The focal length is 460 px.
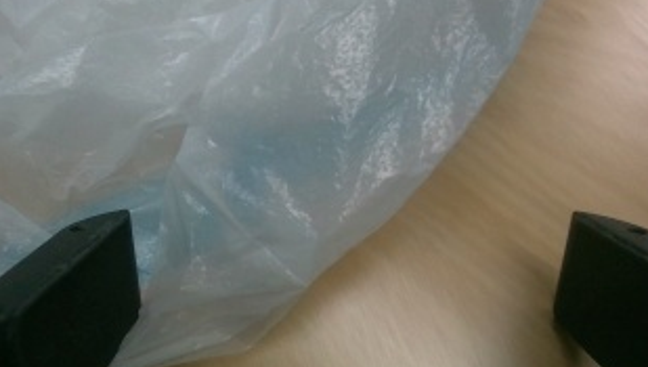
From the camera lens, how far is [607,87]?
0.135m

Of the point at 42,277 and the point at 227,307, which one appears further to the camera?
the point at 227,307

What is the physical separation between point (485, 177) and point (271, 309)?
0.069 metres

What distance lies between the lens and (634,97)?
0.133 m

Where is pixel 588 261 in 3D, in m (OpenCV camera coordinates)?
(0.049, 0.015, 0.086)

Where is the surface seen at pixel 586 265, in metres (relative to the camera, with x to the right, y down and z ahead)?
(0.049, 0.015, 0.086)

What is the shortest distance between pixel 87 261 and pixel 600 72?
14.4 cm

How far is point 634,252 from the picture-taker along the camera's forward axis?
0.077m

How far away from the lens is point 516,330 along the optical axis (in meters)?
0.109

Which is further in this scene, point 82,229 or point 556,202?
point 556,202

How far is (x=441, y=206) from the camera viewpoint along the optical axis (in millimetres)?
110

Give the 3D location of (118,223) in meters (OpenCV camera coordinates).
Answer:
(-0.039, 0.008, 0.085)

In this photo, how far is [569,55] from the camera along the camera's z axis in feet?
0.462

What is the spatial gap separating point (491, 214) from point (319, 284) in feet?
0.171

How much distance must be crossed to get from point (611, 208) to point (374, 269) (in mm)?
67

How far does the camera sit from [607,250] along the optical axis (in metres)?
0.082

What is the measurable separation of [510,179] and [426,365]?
5.4 cm

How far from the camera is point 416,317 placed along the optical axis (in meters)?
0.111

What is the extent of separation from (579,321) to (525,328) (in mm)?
23

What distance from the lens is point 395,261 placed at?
0.350ft
